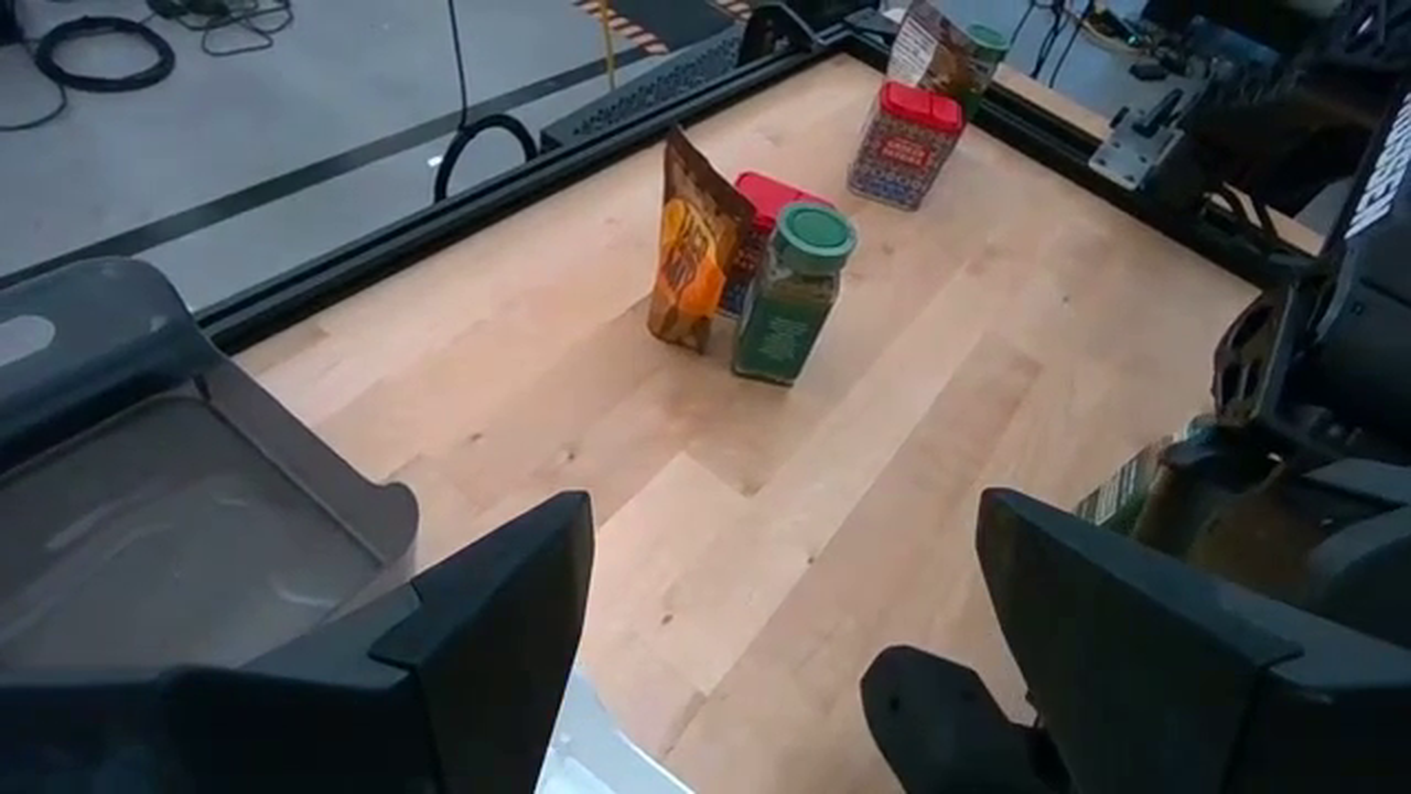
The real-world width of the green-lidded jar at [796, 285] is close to 4.2 centimeters.
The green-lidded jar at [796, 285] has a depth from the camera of 38.1 centimeters.
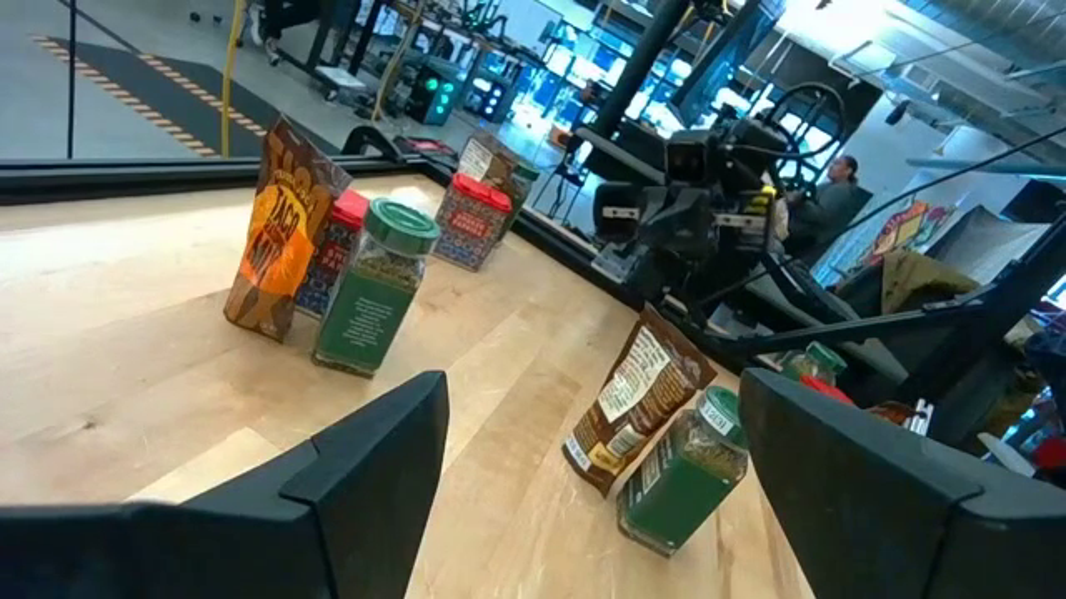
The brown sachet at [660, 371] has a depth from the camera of 34.3 centimeters.
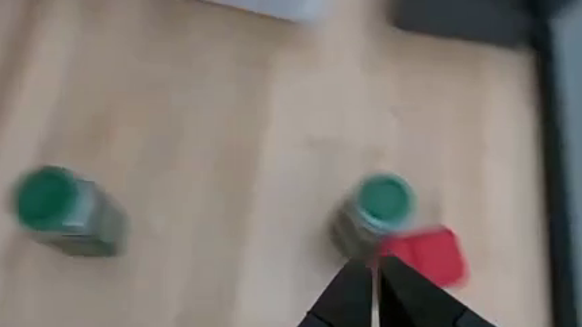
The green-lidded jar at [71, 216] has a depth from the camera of 28.2 centimeters.
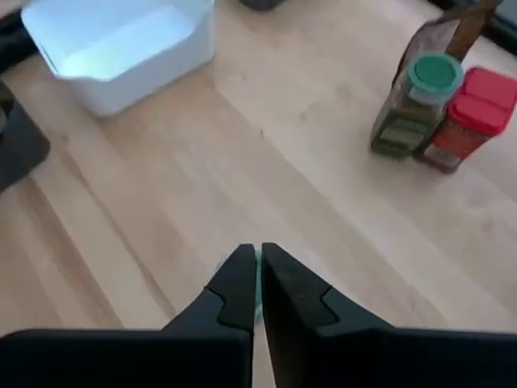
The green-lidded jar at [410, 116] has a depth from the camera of 30.9 centimeters.
